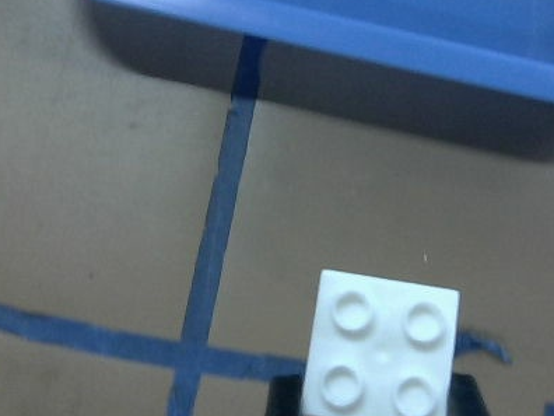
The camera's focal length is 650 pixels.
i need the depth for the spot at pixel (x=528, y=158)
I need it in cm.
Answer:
It's about 26.0 centimeters away.
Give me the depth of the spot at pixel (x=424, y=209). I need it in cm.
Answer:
Estimated at 25.7 centimeters.
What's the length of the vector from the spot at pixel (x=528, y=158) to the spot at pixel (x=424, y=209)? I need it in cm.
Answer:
Approximately 4.9 centimeters.
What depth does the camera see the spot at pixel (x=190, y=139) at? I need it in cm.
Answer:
I'd say 26.1 centimeters.
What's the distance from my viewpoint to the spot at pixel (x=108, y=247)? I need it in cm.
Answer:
25.4 centimeters.
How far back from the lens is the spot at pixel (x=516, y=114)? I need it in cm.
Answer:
26.3 centimeters or so.
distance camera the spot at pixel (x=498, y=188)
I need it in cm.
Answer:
Roughly 25.8 centimeters.
